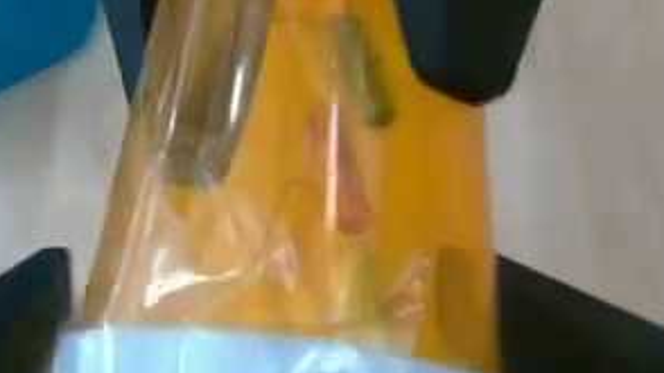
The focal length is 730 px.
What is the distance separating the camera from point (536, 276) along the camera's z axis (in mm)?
100

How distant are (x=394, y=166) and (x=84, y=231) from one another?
302 millimetres

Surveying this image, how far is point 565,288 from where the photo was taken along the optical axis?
0.316 feet

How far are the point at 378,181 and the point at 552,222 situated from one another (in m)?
0.193

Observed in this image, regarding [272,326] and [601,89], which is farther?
[601,89]

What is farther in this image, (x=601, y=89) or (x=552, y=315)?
(x=601, y=89)

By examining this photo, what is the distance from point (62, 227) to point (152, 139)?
0.303 meters

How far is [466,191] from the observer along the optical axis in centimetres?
7.0

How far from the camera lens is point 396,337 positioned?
5.7cm

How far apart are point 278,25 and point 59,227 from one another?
30.9 cm

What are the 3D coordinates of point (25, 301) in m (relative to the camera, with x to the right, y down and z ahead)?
(-0.036, 0.014, 0.083)

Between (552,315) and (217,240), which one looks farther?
(552,315)

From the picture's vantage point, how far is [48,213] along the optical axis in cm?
35.6

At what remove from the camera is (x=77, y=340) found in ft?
0.194

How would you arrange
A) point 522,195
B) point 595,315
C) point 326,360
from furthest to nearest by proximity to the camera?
point 522,195 → point 595,315 → point 326,360

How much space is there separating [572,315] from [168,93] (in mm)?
51

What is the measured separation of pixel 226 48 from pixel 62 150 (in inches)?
12.98

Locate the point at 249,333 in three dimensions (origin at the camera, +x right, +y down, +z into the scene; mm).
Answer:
(-6, 11, 55)

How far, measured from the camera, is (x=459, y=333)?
0.205 ft

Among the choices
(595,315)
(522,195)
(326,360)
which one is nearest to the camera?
(326,360)

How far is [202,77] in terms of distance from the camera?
69mm

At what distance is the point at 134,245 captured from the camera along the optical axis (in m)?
0.061

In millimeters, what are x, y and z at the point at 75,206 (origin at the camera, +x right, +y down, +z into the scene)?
(-127, 10, 349)
